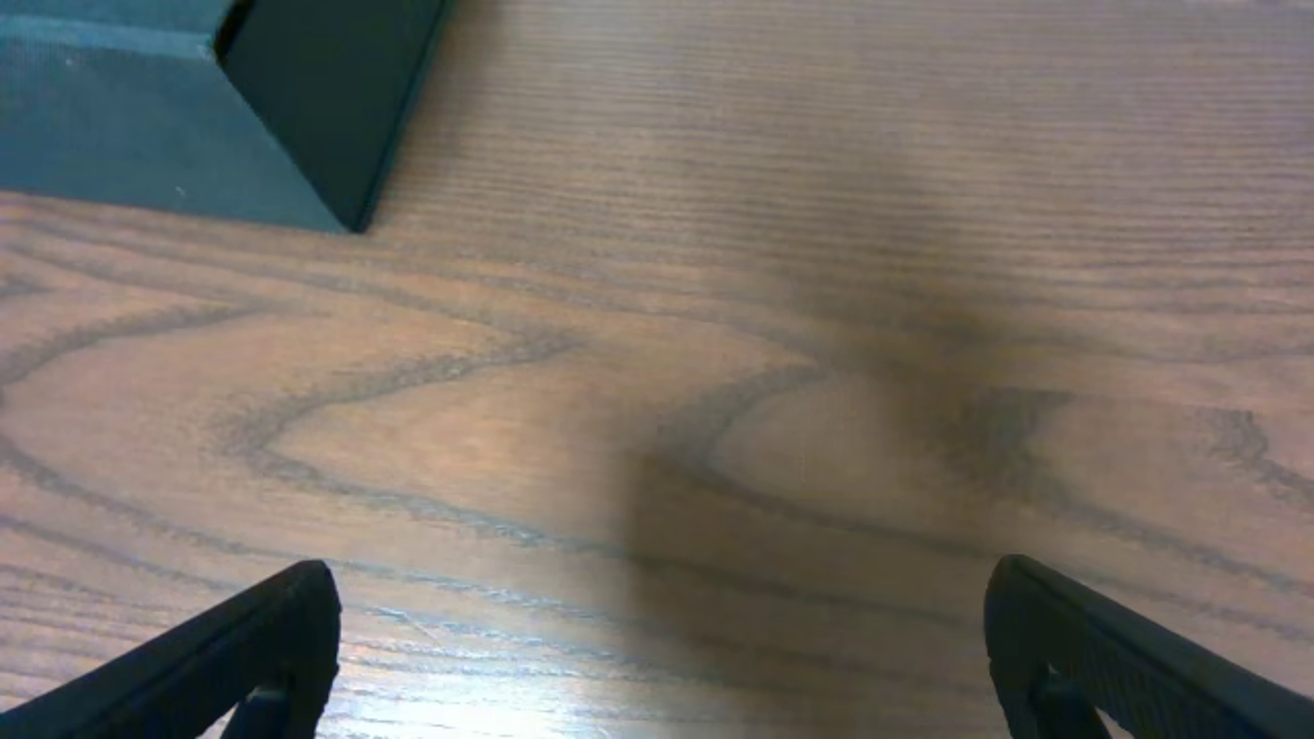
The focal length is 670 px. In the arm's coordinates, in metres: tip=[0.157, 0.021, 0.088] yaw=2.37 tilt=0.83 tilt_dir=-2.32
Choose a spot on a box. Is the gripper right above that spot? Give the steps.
Box: at (194, 105)
Going straight down, the gripper lands at: (662, 631)
Error right in the picture ≈ -0.124 m
Error up in the picture ≈ 0.129 m
Picture right, in the arm's axes = (cos(yaw), sin(yaw)) = (cos(2.37), sin(2.37)) = (-0.717, 0.697)
Picture up, in the arm's axes = (-sin(yaw), cos(yaw)) = (-0.697, -0.717)
Move = error right × picture right + error up × picture up = -0.124 × (-0.717, 0.697) + 0.129 × (-0.697, -0.717) = (-0.001, -0.179) m
Target = tip + move = (0.157, 0.021) + (-0.001, -0.179) = (0.156, -0.158) m
Length of the move = √((-0.001)² + (-0.179)²) = 0.179 m
Lined up (within 0.02 m)? 0.179 ≥ 0.02, so no
